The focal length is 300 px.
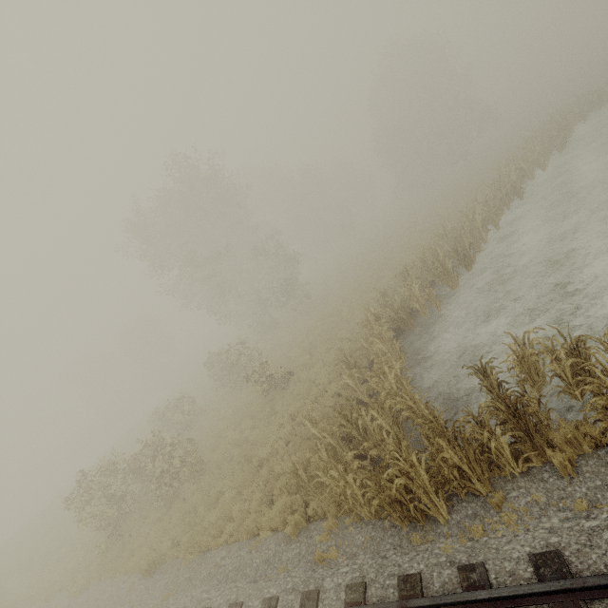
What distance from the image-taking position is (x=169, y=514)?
1277 centimetres

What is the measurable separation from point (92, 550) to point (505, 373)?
728 inches

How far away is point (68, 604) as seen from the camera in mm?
11242

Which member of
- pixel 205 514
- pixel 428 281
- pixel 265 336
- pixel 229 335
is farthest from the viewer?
pixel 229 335

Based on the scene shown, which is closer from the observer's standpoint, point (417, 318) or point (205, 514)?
point (205, 514)

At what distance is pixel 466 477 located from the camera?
18.9 feet

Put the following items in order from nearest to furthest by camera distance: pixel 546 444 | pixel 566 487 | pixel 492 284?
1. pixel 566 487
2. pixel 546 444
3. pixel 492 284

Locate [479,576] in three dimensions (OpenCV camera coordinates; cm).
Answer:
(258, 400, 447)

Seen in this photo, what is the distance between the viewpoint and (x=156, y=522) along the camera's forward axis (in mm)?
12992

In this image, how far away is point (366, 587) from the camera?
5.33 metres

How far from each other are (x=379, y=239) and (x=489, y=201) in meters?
17.1

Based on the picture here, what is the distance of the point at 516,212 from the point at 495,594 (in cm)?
1924

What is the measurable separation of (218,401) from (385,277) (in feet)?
47.8

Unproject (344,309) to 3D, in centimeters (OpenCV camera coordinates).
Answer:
(279, 36, 2100)

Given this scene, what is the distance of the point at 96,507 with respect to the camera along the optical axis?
13.0 meters

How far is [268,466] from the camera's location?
440 inches

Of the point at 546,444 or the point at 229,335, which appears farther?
the point at 229,335

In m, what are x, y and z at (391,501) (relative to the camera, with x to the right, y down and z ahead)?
(1.70, 3.81, 5.88)

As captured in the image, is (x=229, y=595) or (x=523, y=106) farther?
(x=523, y=106)
